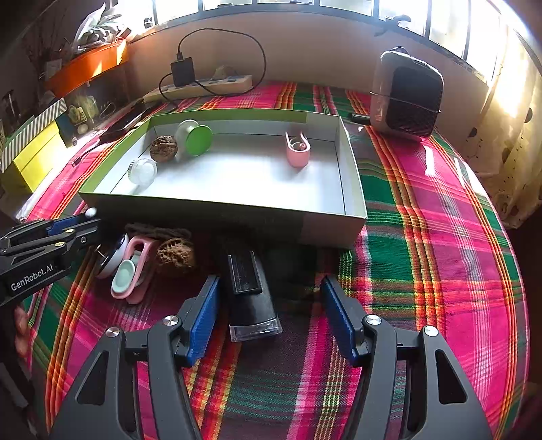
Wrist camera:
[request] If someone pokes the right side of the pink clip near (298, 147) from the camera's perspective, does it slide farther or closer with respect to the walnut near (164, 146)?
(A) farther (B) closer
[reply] B
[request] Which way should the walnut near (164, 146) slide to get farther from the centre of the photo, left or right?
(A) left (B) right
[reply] A
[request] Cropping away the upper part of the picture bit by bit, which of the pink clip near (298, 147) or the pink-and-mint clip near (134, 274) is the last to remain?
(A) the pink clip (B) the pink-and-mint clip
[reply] B
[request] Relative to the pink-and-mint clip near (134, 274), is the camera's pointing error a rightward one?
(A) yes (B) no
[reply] A
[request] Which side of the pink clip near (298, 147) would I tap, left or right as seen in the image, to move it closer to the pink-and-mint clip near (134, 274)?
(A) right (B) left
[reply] A
